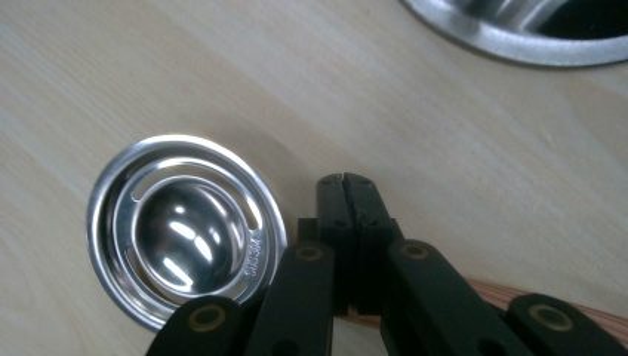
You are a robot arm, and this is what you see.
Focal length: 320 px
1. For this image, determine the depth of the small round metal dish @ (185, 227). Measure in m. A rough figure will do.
about 0.12 m
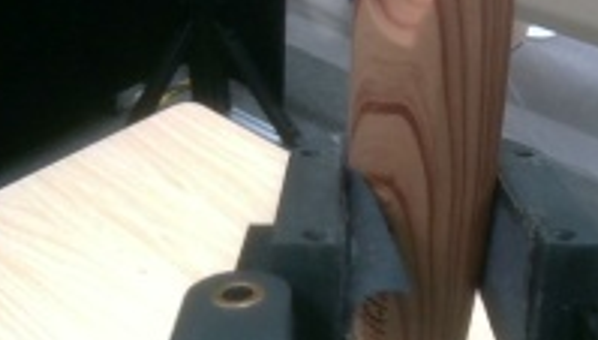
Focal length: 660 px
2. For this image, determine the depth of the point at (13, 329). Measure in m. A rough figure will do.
about 0.50 m
